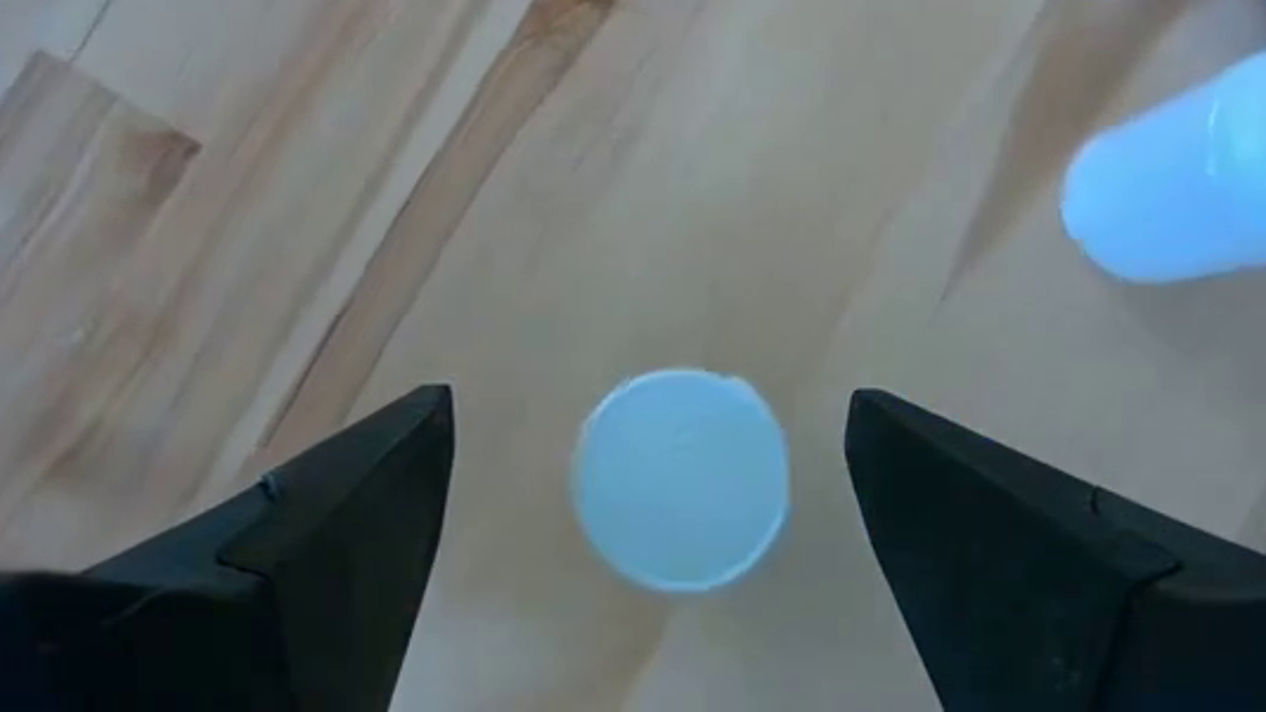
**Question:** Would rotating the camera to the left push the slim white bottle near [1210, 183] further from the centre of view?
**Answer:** yes

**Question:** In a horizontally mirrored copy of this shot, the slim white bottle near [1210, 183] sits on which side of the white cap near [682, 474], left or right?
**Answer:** left

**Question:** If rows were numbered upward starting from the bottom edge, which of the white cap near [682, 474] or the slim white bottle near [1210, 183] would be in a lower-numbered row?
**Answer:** the white cap

